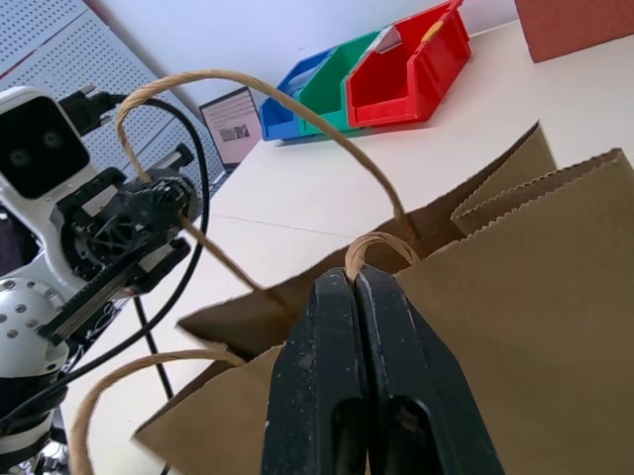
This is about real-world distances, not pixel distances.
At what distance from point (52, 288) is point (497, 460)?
0.266m

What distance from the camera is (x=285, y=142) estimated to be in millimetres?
756

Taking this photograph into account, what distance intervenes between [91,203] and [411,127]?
1.401 feet

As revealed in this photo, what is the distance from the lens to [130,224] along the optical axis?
181mm

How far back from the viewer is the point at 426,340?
0.225 feet

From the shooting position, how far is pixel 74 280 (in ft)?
0.676

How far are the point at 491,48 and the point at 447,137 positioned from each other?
17.0cm

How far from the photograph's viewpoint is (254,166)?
2.526 ft

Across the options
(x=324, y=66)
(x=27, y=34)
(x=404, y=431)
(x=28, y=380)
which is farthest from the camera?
(x=27, y=34)

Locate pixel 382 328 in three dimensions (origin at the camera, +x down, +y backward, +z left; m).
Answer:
(0.016, -0.070, -0.013)

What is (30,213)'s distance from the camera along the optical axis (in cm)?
19.1

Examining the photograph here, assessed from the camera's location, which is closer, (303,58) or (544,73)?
(544,73)

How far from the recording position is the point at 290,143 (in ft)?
2.442

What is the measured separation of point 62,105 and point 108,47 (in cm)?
104.6

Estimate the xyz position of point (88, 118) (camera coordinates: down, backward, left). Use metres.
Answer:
(-0.067, -0.217, 0.125)

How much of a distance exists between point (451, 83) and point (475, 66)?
4.3cm

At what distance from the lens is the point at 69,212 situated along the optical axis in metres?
0.195

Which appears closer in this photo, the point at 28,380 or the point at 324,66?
the point at 28,380

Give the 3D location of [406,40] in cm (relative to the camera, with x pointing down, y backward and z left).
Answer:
(-27.8, -54.8, -13.3)

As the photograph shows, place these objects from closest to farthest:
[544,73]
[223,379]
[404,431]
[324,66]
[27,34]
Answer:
[404,431] < [223,379] < [544,73] < [324,66] < [27,34]

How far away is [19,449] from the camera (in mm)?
263

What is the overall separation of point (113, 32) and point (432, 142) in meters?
1.007
